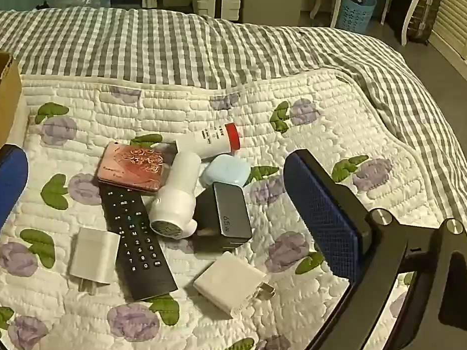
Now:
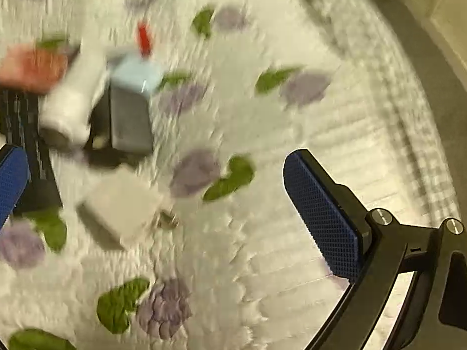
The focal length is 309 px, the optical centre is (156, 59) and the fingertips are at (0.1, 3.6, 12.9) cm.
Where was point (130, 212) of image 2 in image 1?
[238, 287]
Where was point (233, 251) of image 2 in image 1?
[323, 309]
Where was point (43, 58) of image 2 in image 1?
[141, 157]
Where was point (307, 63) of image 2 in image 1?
[373, 148]
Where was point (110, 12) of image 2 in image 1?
[198, 111]
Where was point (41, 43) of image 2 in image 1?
[135, 141]
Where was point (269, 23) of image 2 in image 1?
[336, 113]
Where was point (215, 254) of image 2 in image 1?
[309, 313]
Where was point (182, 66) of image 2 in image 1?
[265, 159]
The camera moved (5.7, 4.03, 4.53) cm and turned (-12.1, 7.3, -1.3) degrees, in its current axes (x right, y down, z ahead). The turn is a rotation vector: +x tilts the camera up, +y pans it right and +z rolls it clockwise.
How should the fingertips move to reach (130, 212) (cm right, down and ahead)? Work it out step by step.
In image 1: (238, 287)
Lens distortion: too large to triangulate
Depth by eye ≈ 20.9 cm
Right of the camera ≈ -1.9 cm
Down from the camera ≈ 11.3 cm
From the fingertips = (right, down, depth) − fingertips = (-1.9, 11.3, 20.9) − (0.1, 3.6, 12.9) = (-2.0, 7.7, 8.0) cm
Would closing now pinch that exact spot? no
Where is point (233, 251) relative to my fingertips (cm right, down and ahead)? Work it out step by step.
In image 1: (323, 309)
Lens distortion: too large to triangulate
Depth by eye ≈ 17.2 cm
Right of the camera ≈ 5.2 cm
Down from the camera ≈ 12.8 cm
From the fingertips = (right, down, depth) − fingertips = (5.2, 12.8, 17.2) − (0.1, 3.6, 12.9) = (5.1, 9.2, 4.3) cm
Would closing now pinch that exact spot? no
